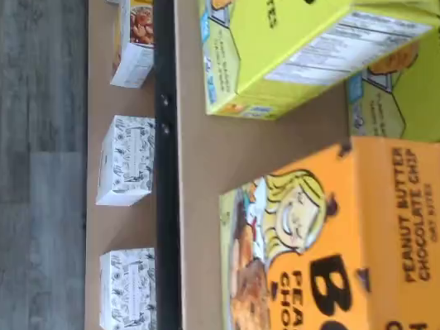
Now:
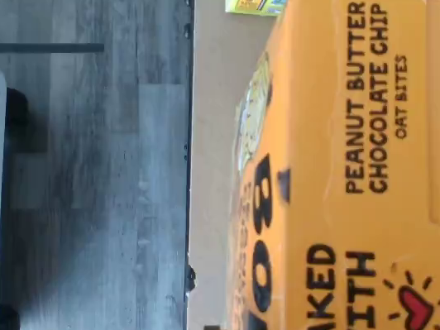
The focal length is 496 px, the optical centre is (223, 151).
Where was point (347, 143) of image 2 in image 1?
[402, 246]
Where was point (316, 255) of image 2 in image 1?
[391, 329]
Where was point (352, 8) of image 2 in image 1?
[394, 152]
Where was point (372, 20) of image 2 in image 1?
[407, 160]
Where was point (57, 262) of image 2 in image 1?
out of view
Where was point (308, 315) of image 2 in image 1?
out of view
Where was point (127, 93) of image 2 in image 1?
[18, 162]
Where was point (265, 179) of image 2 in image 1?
[335, 273]
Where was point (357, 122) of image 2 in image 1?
[406, 231]
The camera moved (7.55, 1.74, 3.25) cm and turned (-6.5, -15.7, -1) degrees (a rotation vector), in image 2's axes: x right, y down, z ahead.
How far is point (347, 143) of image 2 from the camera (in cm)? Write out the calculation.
In image 1: (402, 246)
Lens distortion: small
Without the rotation = (402, 246) rotated by (6.5, 15.7, 1) degrees = (571, 203)
Disparity in x = 571 - 347 = 224 px
Pixels from centre = 571 - 223 = 348 px
Depth = (focal length · move right - pixels from centre · move ahead) / disparity = (496 · 7.55 - 348 · 3.25) / 224 = (3744.8 - 1131) / 224 = 2613.8 / 224 = 11.7 cm
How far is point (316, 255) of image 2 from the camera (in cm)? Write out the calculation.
In image 1: (391, 329)
Lens distortion: small
Without the rotation = (391, 329) rotated by (6.5, 15.7, 1) degrees = (549, 292)
Disparity in x = 549 - 316 = 233 px
Pixels from centre = 549 - 223 = 326 px
Depth = (focal length · move right - pixels from centre · move ahead) / disparity = (496 · 7.55 - 326 · 3.25) / 233 = (3744.8 - 1059.5) / 233 = 2685.3 / 233 = 11.5 cm
